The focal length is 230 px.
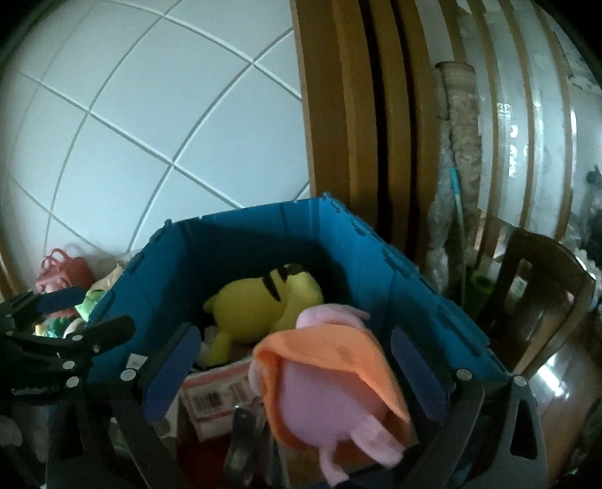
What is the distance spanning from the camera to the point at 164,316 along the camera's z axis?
0.37 meters

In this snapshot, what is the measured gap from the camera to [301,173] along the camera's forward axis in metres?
0.76

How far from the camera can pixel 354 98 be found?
1.771 ft

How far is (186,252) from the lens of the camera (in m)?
0.53

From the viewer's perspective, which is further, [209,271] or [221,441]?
[209,271]

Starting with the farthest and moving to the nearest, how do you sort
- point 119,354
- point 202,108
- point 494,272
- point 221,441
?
point 494,272 > point 202,108 > point 119,354 > point 221,441

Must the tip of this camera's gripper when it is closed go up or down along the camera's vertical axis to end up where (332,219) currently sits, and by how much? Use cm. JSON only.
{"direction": "up", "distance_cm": 11.4}

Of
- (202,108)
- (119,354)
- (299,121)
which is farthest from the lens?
(299,121)

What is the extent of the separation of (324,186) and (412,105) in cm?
45.1

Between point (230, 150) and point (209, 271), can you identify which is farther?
point (230, 150)

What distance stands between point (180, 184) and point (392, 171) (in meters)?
0.69

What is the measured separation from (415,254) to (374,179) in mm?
402

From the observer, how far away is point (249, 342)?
0.41 metres

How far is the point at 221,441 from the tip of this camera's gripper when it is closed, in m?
0.18

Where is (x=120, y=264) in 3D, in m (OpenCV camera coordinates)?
(-0.598, 0.025, 0.626)

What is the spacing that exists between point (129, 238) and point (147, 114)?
0.44 meters

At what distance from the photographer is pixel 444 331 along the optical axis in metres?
0.17

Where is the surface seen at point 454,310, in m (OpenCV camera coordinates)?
(0.140, 0.048, 0.167)

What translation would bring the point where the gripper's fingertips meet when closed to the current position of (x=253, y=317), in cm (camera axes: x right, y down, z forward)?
(-7.8, 7.1, 27.0)

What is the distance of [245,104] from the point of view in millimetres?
602

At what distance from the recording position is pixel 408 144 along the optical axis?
2.117 feet

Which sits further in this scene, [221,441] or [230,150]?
[230,150]

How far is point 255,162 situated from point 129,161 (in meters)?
0.43

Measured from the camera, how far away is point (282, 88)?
1.984 ft

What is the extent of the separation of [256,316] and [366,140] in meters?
0.57

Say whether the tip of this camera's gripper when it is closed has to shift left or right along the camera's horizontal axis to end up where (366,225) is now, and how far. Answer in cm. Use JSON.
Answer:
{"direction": "right", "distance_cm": 10.8}

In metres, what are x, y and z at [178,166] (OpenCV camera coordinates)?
(-0.377, -0.290, 0.631)
